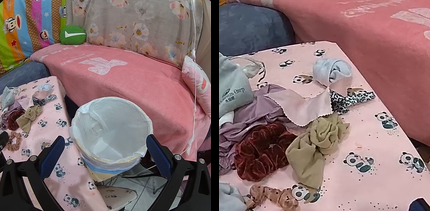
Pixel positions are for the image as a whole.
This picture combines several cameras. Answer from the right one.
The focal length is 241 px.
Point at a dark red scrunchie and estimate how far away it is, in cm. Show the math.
Location: (261, 153)
Edges: (235, 166), (293, 133)
Size in the image = √((293 − 235)² + (166 − 133)²) = 67 px
True size ≈ 8.3 cm
Distance from the camera = focal length × true size / size in the image = 241 × 8.3 / 67 = 29.9 cm
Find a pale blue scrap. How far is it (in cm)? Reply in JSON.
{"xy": [225, 201], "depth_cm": 22.6}
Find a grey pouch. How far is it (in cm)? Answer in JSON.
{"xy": [223, 90], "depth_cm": 30.5}
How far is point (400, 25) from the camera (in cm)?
47.6
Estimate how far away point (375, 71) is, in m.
0.554
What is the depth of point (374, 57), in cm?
53.0
